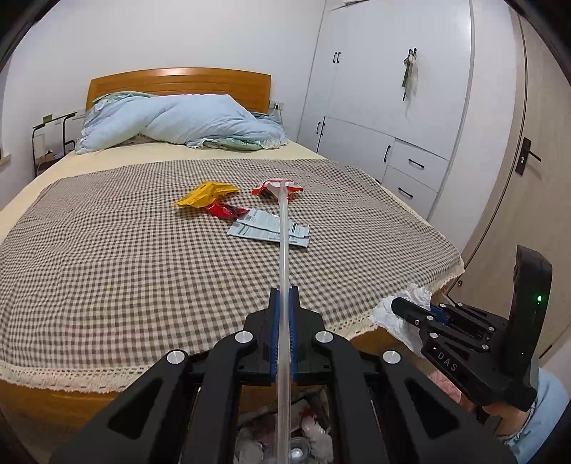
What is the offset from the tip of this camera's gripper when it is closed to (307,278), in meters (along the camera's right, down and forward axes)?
(0.044, 0.032, 0.248)

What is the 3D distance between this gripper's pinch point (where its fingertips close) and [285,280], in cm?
1.2

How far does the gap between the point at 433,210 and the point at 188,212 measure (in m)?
1.25

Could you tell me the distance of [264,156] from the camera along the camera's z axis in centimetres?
105.7

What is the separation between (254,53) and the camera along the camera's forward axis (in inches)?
60.00

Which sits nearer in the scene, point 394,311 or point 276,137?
point 394,311

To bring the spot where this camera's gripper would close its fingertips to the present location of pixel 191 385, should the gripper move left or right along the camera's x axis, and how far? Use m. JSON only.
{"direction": "left", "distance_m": 0.031}

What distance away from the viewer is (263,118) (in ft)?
5.89

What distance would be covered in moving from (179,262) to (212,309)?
11.5 cm

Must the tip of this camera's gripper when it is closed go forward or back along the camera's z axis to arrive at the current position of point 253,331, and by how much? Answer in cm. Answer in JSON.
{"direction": "back", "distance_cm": 4.8}

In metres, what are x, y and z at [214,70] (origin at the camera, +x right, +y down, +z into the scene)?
(-0.606, -1.505, 1.459)

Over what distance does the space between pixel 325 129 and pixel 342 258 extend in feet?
5.80

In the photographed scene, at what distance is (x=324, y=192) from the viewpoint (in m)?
0.72

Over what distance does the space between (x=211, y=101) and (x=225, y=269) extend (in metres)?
1.20

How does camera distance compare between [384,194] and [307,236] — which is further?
[384,194]

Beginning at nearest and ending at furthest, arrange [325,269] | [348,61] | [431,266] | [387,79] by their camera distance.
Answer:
[325,269] → [431,266] → [387,79] → [348,61]

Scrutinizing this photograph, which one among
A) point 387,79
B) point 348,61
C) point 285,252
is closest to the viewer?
point 285,252

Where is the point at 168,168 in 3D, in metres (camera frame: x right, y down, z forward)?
(-0.438, -0.276, 0.737)

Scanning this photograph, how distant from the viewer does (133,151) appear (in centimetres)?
93.0

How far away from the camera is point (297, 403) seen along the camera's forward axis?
0.46m

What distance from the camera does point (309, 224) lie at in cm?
54.2

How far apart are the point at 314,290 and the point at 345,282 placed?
0.07 m

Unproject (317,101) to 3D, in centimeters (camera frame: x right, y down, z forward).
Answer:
(34.5, -138.0, 185.6)

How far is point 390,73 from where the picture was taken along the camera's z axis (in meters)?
1.05

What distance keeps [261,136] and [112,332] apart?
1207 mm

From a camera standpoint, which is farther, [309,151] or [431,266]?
[309,151]

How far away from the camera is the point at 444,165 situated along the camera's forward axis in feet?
3.06
